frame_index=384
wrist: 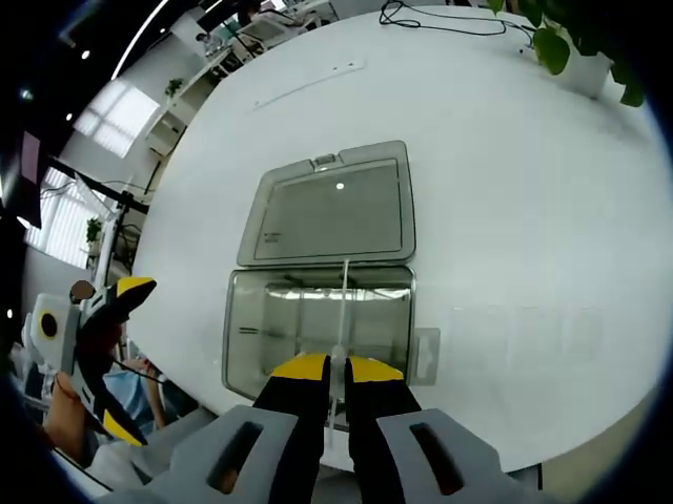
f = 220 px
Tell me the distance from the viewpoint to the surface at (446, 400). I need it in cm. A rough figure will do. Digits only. 13
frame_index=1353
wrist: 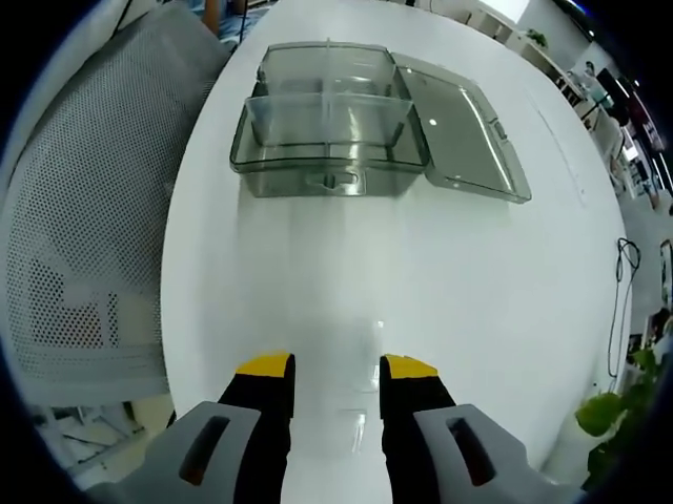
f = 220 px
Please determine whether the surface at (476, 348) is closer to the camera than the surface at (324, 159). Nope.
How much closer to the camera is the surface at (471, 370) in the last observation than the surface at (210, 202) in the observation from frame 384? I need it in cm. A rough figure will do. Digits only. 20
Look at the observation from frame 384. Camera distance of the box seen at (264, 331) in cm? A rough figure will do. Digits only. 21
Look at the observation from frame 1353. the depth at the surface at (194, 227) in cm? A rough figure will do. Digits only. 14
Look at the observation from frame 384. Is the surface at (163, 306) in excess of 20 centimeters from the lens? Yep.
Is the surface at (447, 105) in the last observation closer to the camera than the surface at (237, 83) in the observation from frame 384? Yep.
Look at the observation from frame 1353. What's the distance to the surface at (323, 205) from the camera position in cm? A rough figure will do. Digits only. 15
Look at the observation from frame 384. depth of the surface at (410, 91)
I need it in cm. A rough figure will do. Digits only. 23
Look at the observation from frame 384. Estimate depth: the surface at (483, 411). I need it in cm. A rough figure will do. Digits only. 11
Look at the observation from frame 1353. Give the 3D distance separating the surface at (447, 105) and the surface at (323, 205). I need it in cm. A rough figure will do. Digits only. 16
